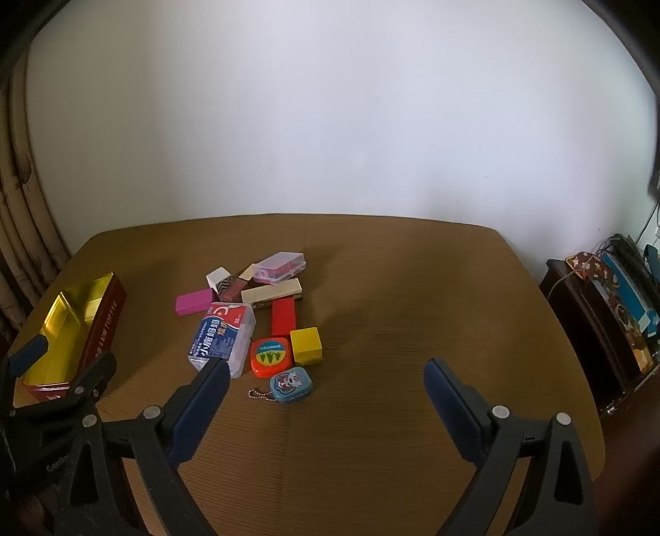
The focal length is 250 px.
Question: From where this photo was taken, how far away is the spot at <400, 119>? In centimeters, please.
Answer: 40.4 centimeters or so.

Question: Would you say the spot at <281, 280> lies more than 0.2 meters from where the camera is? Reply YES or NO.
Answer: YES

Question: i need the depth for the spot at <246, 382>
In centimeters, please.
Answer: The camera is 26.7 centimeters from the spot at <246, 382>.

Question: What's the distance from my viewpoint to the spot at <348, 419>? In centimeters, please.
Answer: The spot at <348, 419> sits about 23.5 centimeters away.

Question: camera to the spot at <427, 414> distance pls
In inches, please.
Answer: Close to 9.1 inches.

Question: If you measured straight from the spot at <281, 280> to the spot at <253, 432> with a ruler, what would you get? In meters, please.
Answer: They're about 0.211 meters apart.

